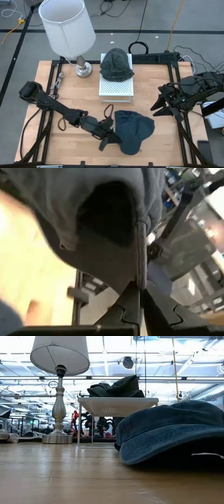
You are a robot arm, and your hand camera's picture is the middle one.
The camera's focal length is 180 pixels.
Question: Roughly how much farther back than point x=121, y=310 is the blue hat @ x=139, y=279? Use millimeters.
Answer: 29

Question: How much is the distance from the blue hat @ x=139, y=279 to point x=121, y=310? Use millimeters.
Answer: 32

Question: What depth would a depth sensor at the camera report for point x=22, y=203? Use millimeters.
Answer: 479

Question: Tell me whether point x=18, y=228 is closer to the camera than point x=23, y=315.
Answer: No.

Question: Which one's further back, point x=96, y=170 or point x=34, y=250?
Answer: point x=34, y=250

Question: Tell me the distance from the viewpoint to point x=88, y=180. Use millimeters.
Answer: 91

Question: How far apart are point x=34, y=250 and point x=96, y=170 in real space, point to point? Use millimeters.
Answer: 366

